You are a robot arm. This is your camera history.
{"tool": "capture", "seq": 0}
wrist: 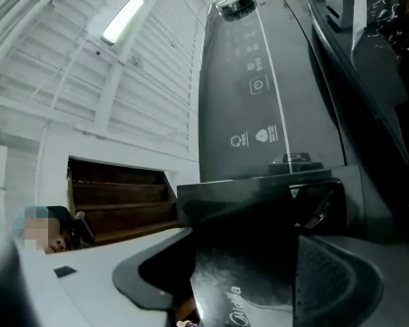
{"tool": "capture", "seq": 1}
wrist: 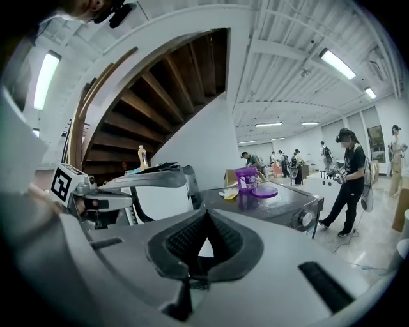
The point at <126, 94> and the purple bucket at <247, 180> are 1.30 m apart.
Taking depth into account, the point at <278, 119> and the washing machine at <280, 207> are 4.55 m apart.
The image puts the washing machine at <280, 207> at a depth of 0.34 m.
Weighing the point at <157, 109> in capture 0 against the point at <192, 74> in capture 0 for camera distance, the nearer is the point at <157, 109> in capture 0.
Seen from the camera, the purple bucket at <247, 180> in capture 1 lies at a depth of 0.63 m.
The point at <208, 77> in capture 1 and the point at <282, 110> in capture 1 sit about 3.06 m from each other.
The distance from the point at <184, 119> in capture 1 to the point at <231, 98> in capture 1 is 1.05 m.
